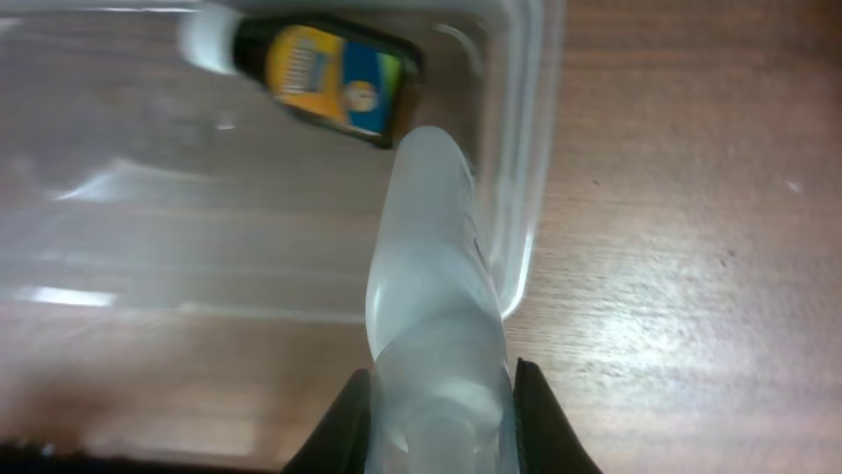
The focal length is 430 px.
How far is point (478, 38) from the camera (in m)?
0.22
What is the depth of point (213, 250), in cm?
27.7
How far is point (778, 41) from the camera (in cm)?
20.8
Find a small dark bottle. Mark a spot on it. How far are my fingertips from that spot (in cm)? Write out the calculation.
Where the fingertips would meet: at (416, 392), depth ≈ 9.5 cm
Small dark bottle: at (334, 67), depth ≈ 19.4 cm
Forward = object depth - fingertip depth = 19.4 - 9.5 = 9.9 cm
Right of the fingertips ≈ -3.7 cm
Down from the fingertips ≈ -11.1 cm
Straight-line distance = √(forward² + right² + down²) = √(9.9² + (-3.7)² + (-11.1)²) = 15.3 cm
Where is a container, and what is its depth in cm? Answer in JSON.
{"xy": [191, 204], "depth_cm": 26.6}
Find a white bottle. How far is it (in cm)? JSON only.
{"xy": [442, 416], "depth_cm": 7.3}
